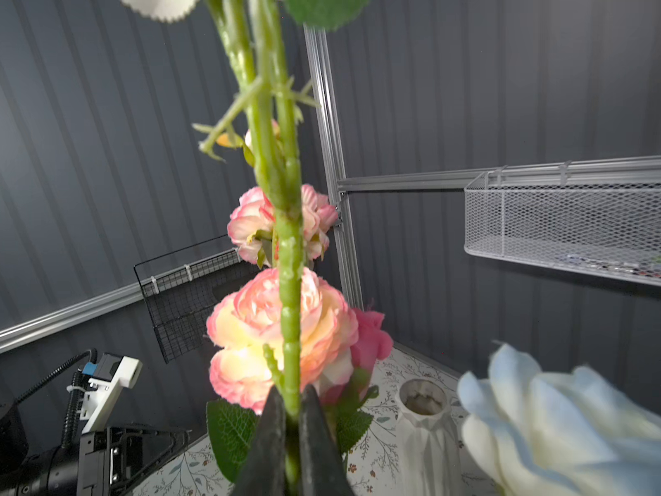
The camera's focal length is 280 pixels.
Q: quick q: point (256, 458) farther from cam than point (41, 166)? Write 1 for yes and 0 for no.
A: 0
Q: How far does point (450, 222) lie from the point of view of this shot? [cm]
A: Its depth is about 67.1cm.
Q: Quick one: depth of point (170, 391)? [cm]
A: The depth is 63.8cm.
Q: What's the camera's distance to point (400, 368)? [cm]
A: Its depth is about 78.7cm.
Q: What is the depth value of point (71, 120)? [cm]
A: Somewhere near 45.3cm.
